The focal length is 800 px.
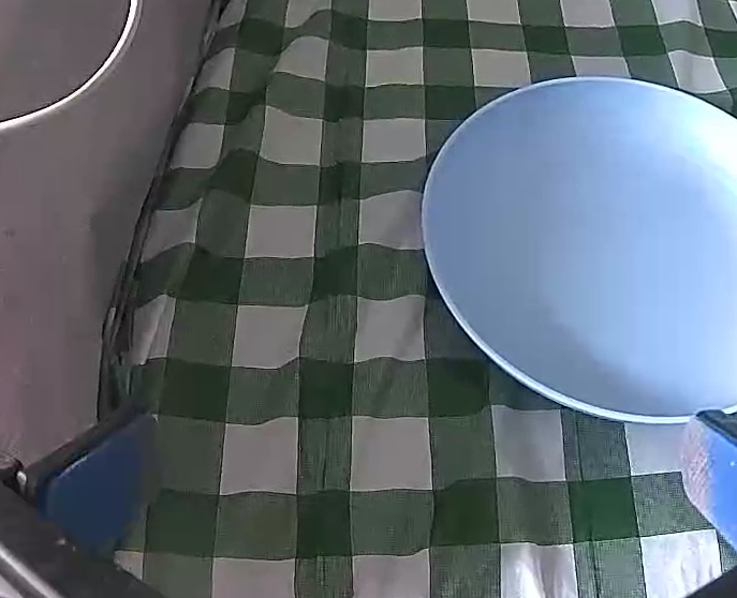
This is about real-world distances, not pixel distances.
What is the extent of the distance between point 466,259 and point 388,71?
0.141 m

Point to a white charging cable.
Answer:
(135, 4)

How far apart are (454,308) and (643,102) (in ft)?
0.524

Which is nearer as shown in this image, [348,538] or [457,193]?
[348,538]

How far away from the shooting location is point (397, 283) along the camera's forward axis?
0.347m

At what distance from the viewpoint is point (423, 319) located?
33.8cm

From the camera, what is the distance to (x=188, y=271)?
349mm

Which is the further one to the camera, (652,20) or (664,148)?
(652,20)

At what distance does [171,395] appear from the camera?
0.317 metres

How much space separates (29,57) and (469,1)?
283mm

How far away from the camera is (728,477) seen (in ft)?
0.381

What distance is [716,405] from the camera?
0.299m

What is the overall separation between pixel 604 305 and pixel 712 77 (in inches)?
7.14

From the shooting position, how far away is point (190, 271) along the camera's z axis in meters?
0.350

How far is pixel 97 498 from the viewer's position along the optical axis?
11.5 cm

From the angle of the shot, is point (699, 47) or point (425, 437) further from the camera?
point (699, 47)

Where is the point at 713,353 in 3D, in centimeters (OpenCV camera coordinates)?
(14.6, 2.5, 31.9)

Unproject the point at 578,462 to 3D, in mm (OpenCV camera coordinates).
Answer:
(82, 66, 306)

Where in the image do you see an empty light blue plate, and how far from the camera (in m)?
(628, 250), 0.353 m
